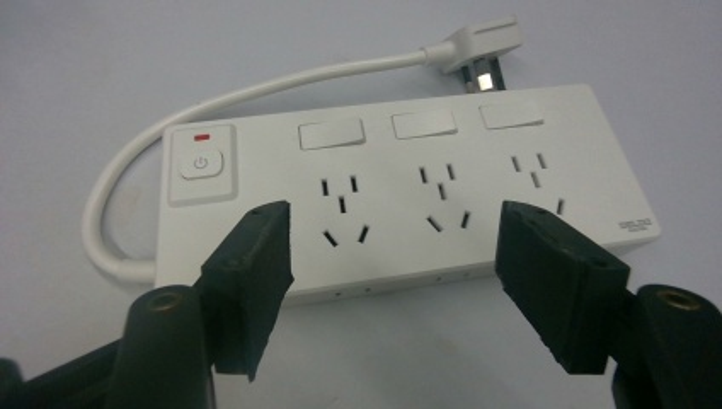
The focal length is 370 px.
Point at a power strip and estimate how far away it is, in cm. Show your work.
Pixel: (394, 174)
Endpoints: (161, 222), (630, 171)
Size in pixels = sqrt((630 - 161)**2 + (222 - 171)**2) = 472 px
Actual size ~ 20.9 cm
Depth = focal length * actual size / size in pixels = 370 * 20.9 / 472 = 16.4 cm
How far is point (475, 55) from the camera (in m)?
0.19
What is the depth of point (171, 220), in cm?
15.2
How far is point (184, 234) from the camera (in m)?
0.15
